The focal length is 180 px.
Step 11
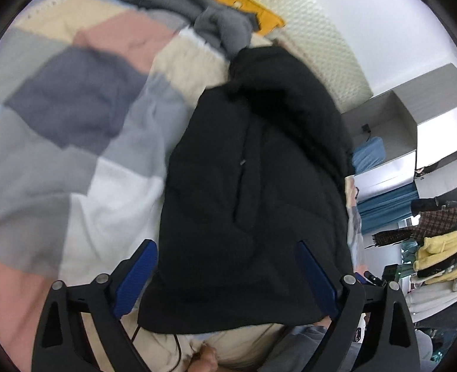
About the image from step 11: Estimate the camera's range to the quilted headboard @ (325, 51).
roughly 89.1 centimetres
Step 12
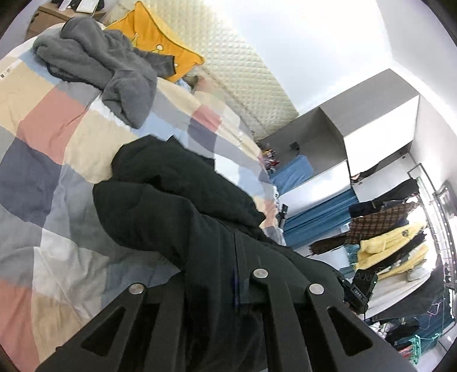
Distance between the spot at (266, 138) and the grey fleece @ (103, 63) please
roughly 158.0 centimetres
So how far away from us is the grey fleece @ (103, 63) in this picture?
roughly 42.6 centimetres
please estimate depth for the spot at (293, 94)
roughly 145.2 centimetres
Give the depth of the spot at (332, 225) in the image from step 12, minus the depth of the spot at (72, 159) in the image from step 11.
194.0 centimetres
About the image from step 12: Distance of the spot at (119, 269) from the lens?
roughly 31.0 centimetres
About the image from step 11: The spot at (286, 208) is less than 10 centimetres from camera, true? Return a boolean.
false
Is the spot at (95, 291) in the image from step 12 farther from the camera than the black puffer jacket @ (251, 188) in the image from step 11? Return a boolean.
true
